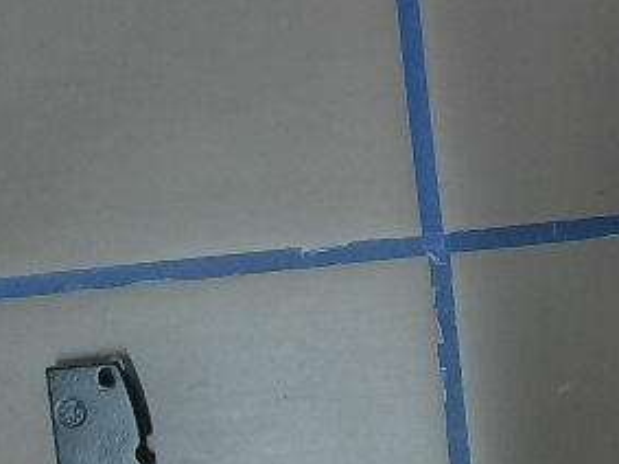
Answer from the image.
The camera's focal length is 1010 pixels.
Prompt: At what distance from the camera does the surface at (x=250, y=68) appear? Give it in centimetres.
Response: 47.7 centimetres

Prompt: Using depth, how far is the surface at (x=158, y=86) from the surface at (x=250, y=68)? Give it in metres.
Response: 0.043 metres

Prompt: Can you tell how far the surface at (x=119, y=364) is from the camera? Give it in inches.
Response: 19.2 inches

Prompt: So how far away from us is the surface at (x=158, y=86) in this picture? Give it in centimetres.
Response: 48.4 centimetres

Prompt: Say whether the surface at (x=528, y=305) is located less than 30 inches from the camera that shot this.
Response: Yes

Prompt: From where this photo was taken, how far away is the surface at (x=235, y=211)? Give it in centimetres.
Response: 48.1 centimetres

